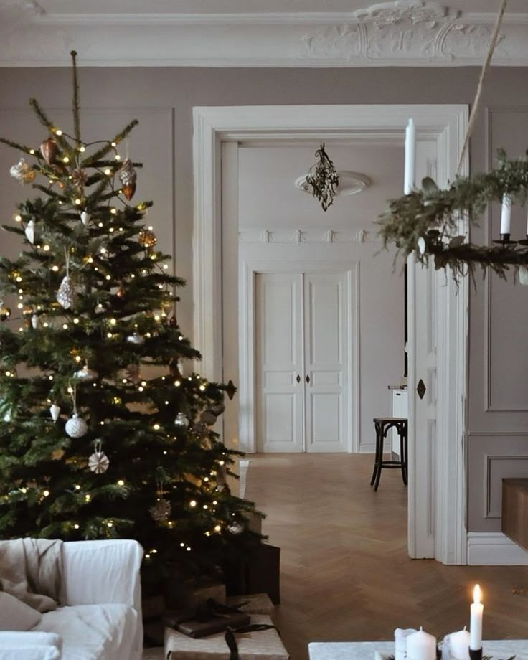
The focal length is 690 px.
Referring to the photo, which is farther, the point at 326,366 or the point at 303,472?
the point at 326,366

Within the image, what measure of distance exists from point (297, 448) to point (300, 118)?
5438 millimetres

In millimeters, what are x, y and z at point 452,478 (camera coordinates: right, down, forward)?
(1110, 877, 4078)

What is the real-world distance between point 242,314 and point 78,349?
5876 millimetres

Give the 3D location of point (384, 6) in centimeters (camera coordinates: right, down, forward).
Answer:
(65, -174, 372)

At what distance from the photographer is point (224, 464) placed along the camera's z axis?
137 inches

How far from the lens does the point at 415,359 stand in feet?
13.9

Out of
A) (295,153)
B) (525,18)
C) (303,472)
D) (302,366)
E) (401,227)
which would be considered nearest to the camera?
(401,227)

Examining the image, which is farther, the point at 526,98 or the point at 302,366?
the point at 302,366

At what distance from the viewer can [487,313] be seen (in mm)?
4062

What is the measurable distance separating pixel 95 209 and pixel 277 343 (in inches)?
231

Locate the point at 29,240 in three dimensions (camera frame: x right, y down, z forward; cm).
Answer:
(-98, -37, 290)

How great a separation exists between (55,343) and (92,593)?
968 millimetres

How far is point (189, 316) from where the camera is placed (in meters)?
3.99

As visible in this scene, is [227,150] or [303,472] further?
[303,472]

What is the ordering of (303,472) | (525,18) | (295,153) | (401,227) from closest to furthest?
(401,227) < (525,18) < (295,153) < (303,472)

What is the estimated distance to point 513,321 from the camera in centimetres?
407

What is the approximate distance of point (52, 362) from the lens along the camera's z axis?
2910 millimetres

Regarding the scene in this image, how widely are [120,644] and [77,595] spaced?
0.36m

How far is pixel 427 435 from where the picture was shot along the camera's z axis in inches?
166

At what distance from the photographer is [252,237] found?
336 inches

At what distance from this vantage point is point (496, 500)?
4086 millimetres

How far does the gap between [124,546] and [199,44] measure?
2797 millimetres
